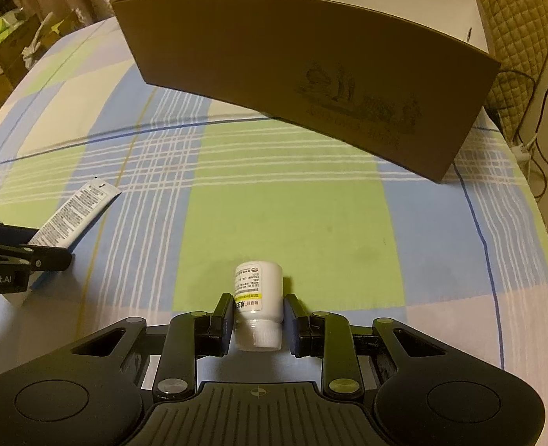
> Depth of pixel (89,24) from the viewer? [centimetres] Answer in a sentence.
From the lens, pixel (89,24) is about 116.9cm away.
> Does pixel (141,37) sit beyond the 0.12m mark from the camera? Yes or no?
yes
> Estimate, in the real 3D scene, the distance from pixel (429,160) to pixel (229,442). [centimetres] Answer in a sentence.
Between pixel (429,160) and pixel (229,442), the distance is 21.8cm.
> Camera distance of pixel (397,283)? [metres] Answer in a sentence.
The estimated depth of pixel (397,283) from the camera is 0.174m.
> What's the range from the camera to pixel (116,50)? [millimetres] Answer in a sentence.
The distance between the lens and pixel (116,50) is 379mm.
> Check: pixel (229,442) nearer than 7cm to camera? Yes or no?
yes
